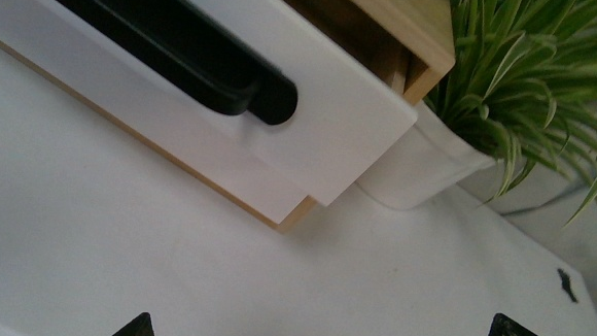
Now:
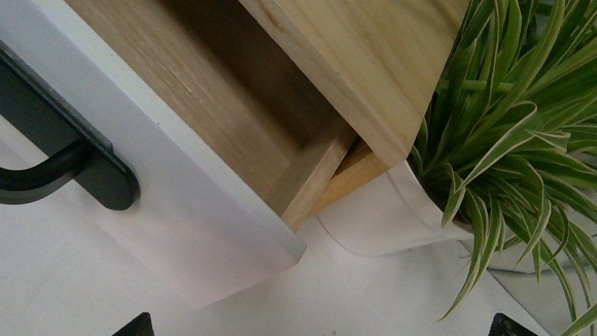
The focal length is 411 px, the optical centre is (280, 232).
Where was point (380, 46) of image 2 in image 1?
[411, 1]
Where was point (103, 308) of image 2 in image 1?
[221, 261]
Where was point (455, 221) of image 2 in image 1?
[477, 148]
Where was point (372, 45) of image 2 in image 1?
[407, 0]
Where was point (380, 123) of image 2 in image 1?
[432, 41]
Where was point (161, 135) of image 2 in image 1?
[320, 49]
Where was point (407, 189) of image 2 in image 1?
[432, 130]
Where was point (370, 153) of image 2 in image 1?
[426, 67]
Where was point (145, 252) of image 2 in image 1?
[289, 162]
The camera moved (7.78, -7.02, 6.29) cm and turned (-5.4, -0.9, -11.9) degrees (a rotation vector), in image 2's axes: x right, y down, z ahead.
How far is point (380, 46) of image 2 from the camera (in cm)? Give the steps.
Same point in image 1: (411, 1)
Lens distortion: small
Corrected for the turn = (411, 1) rotated by (5.4, 0.9, 11.9) degrees = (478, -19)
Disparity in x = 478 − 380 = 98 px
Pixels from centre = 478 − 280 = 198 px
Depth = (focal length × move right − pixels from centre × move ahead) / disparity = (411 × 7.78 − 198 × 6.29) / 98 = (3197.58 − 1245.42) / 98 = 1952.16 / 98 = 19.9 cm
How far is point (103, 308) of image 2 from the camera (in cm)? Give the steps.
Same point in image 1: (221, 261)
Lens distortion: small
Corrected for the turn = (221, 261) rotated by (5.4, 0.9, 11.9) degrees = (227, 210)
Disparity in x = 227 − 103 = 124 px
Pixels from centre = 227 − 280 = -53 px
Depth = (focal length × move right − pixels from centre × move ahead) / disparity = (411 × 7.78 − (-53) × 6.29) / 124 = (3197.58 − (-333.37)) / 124 = 3530.95 / 124 = 28.5 cm
